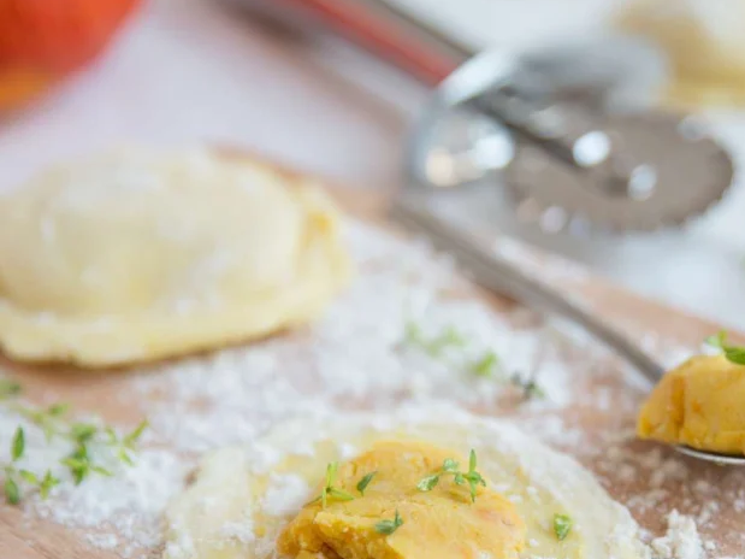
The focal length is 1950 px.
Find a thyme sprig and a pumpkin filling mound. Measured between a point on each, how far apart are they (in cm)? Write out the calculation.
Thyme sprig: pixel (474, 364), depth ≈ 42.4 cm
Pumpkin filling mound: pixel (409, 523), depth ≈ 35.5 cm
Gap in the image plane ≈ 3.5 cm
Depth gap = 42.4 − 35.5 = 6.9 cm
Total distance = √(gap in the image plane² + depth gap²) = √(3.5² + 6.9²) = 7.7 cm
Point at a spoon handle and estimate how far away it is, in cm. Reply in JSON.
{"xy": [515, 281], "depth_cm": 44.3}
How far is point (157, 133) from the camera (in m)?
0.548
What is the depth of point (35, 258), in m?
0.433
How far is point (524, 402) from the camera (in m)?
0.414
